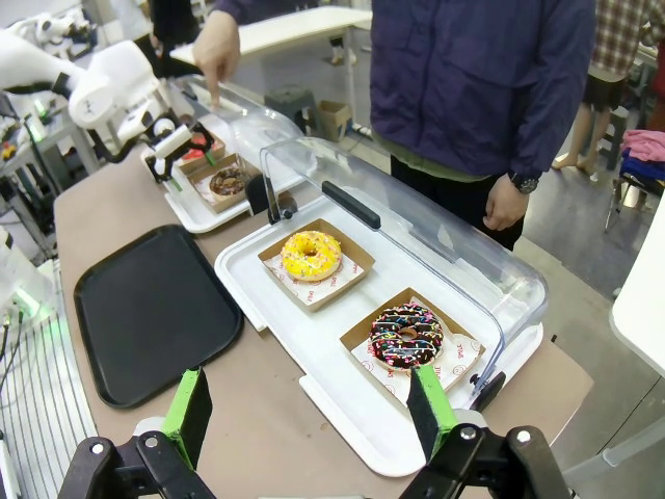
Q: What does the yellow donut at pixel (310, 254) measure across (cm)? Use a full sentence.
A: From the image, the width of the yellow donut at pixel (310, 254) is estimated at 9.1 centimetres.
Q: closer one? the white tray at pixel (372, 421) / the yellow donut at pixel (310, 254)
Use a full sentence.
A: The white tray at pixel (372, 421) and the yellow donut at pixel (310, 254) differ in depth, and the closer of them is the white tray.
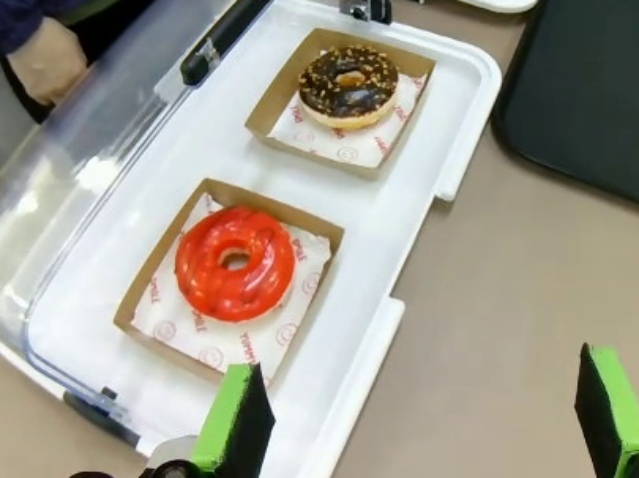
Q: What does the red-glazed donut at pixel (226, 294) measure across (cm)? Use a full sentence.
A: From the image, the width of the red-glazed donut at pixel (226, 294) is estimated at 9.1 centimetres.
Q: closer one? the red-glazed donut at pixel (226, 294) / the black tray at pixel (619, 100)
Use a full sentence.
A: The red-glazed donut at pixel (226, 294) and the black tray at pixel (619, 100) differ in depth, and the closer of them is the red-glazed donut.
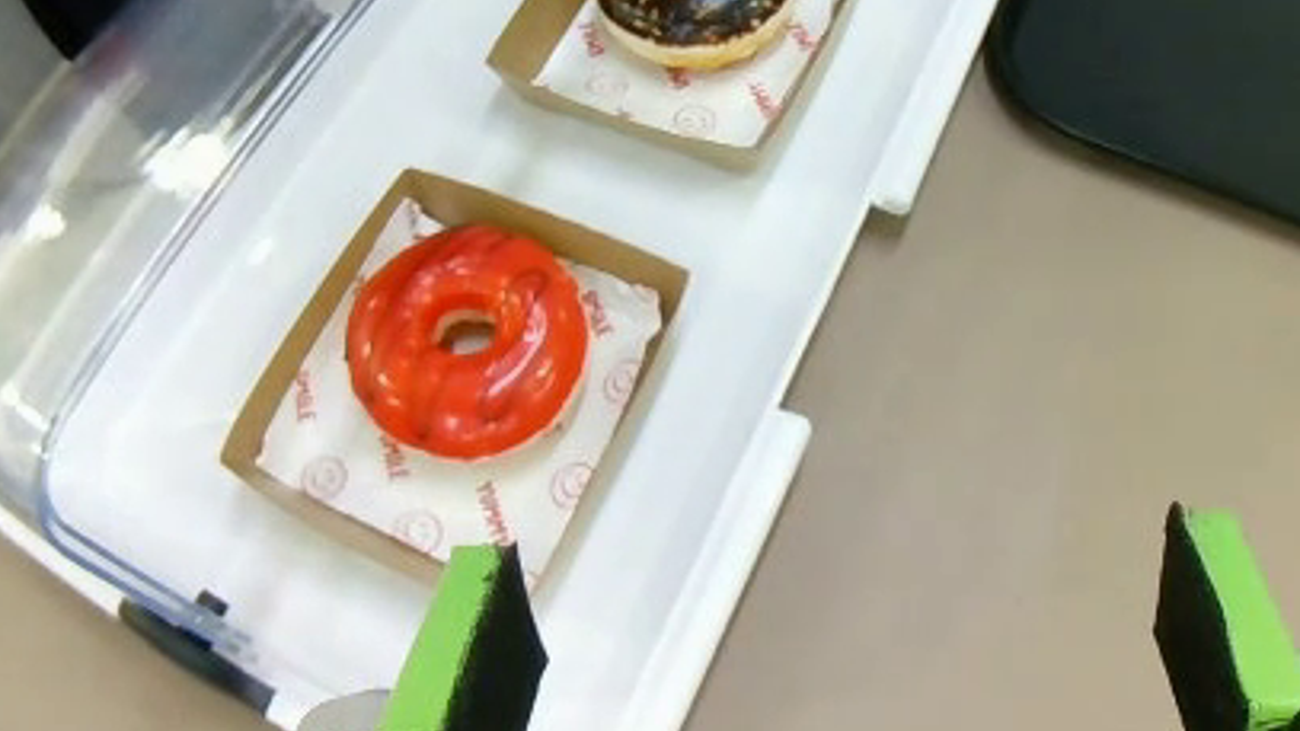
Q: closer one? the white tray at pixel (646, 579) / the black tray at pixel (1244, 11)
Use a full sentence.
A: The white tray at pixel (646, 579) and the black tray at pixel (1244, 11) differ in depth, and the closer of them is the white tray.
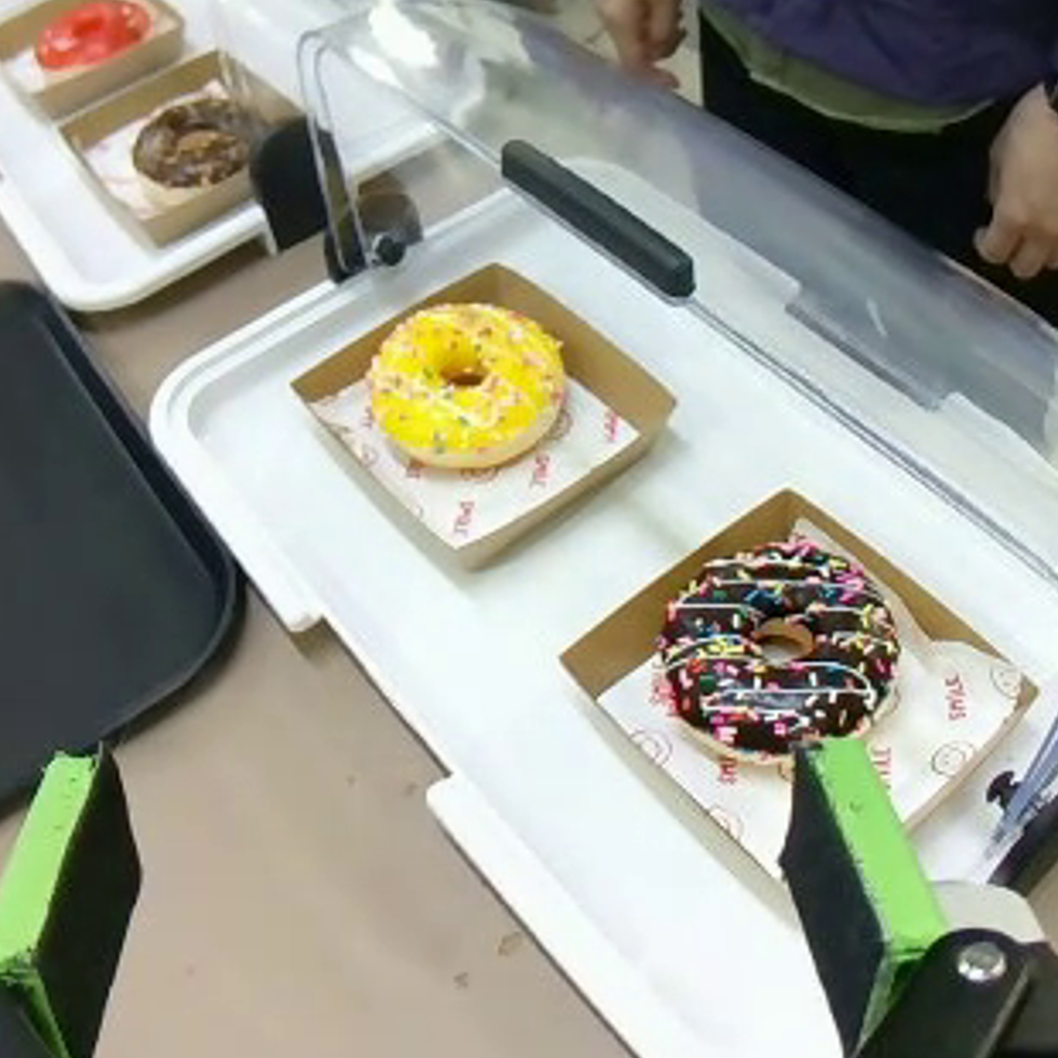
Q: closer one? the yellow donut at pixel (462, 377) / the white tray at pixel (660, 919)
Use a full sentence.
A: The yellow donut at pixel (462, 377) and the white tray at pixel (660, 919) differ in depth, and the closer of them is the white tray.
